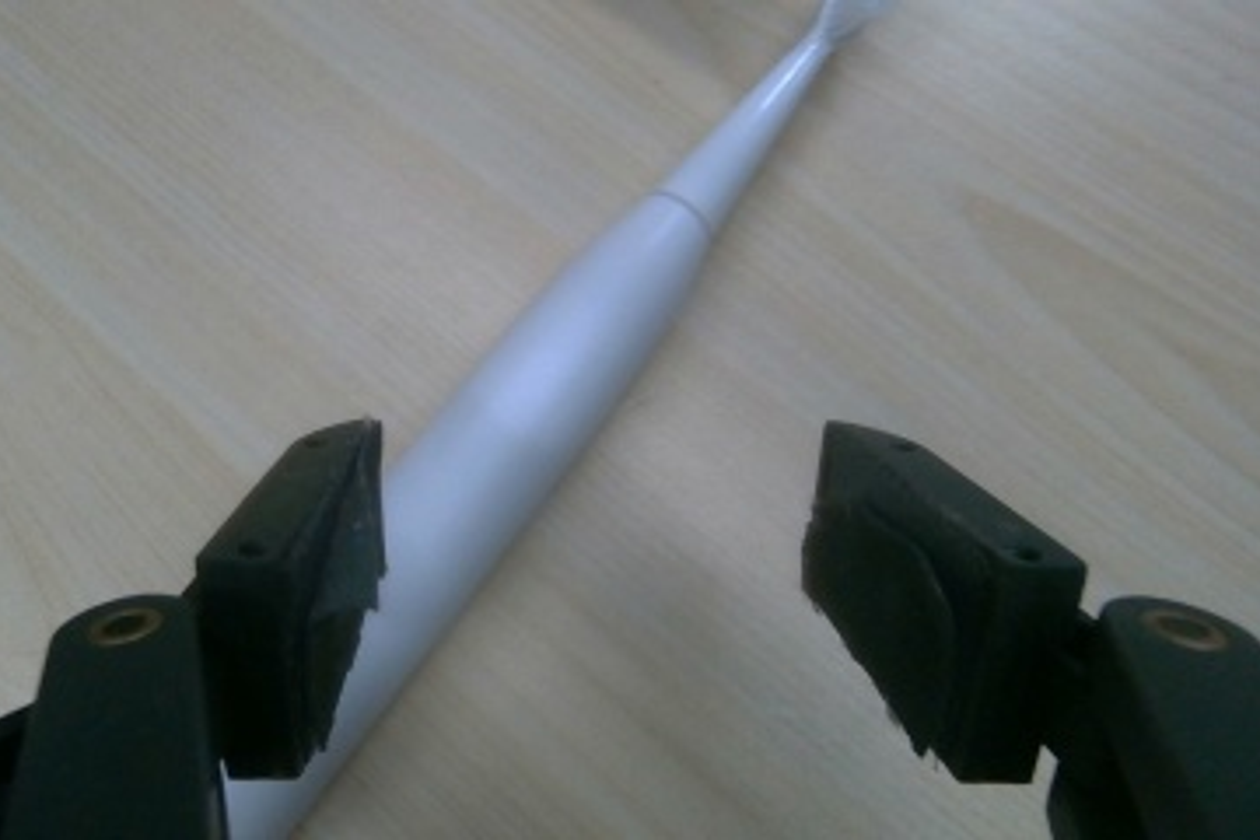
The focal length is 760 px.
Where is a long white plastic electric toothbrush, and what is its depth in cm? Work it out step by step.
Position in the image: (558, 383)
Endpoints: (485, 360), (591, 440)
Apparent size = sqrt((591 - 485)**2 + (440 - 360)**2) = 133 px
Real size ~ 2.5 cm
Distance = focal length * real size / apparent size = 760 * 2.5 / 133 = 14.3 cm
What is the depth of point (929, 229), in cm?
16.8
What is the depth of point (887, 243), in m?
0.167
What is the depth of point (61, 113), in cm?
18.6
